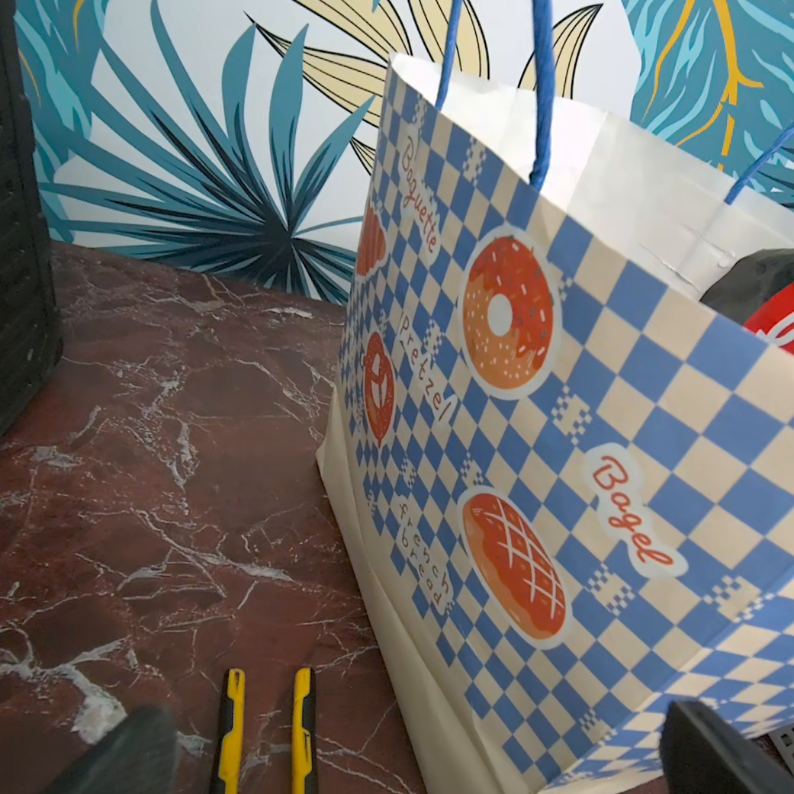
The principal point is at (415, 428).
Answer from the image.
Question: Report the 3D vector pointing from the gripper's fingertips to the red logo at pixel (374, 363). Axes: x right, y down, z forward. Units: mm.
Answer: (-21, -83, 165)

